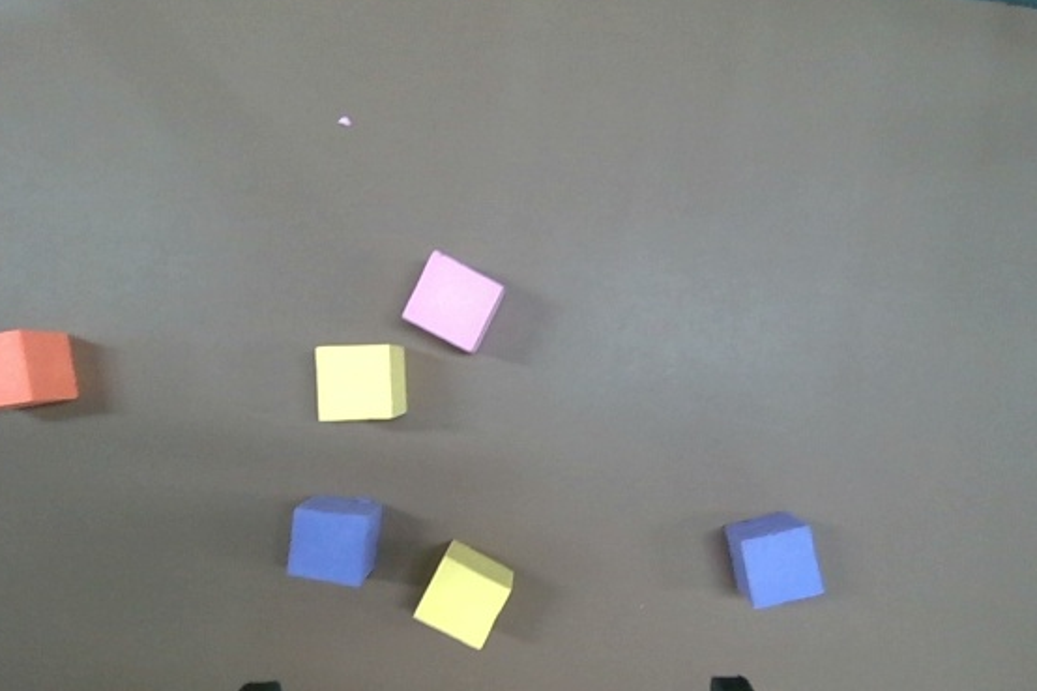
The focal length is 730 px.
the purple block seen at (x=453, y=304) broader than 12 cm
nope
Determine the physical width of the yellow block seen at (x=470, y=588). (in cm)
about 6.2 cm
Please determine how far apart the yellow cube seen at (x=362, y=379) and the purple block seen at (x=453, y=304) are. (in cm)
about 9.6 cm
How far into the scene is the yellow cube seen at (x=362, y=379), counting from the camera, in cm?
about 58.6 cm
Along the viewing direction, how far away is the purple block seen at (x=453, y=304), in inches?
about 23.0 in
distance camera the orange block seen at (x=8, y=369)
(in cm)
about 58.3 cm
